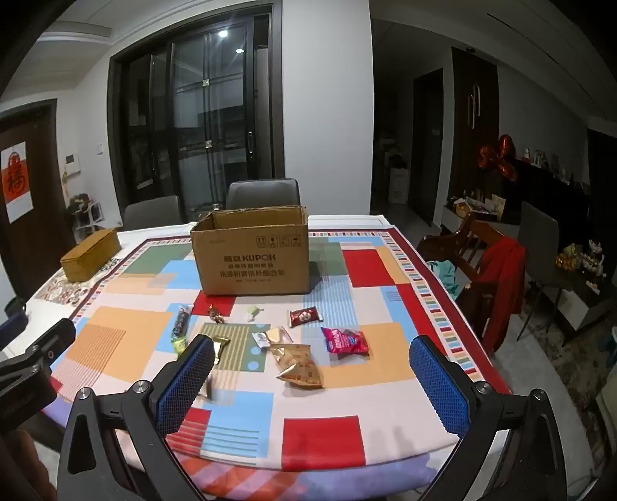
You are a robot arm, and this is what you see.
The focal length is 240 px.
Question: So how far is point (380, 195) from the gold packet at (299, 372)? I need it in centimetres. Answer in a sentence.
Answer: The straight-line distance between point (380, 195) and the gold packet at (299, 372) is 377.2 centimetres.

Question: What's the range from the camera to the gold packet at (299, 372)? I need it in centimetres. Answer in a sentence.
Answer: Measured from the camera, the gold packet at (299, 372) is 30.3 centimetres away.

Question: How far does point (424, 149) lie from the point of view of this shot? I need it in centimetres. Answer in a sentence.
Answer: Looking through the camera, point (424, 149) is about 282.5 centimetres away.

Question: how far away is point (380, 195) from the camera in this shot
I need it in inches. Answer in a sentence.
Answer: In this image, the depth of point (380, 195) is roughly 144.3 inches.

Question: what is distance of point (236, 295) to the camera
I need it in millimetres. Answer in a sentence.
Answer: In camera coordinates, point (236, 295) has a depth of 502 millimetres.

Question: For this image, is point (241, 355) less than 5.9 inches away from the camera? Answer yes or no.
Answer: No.

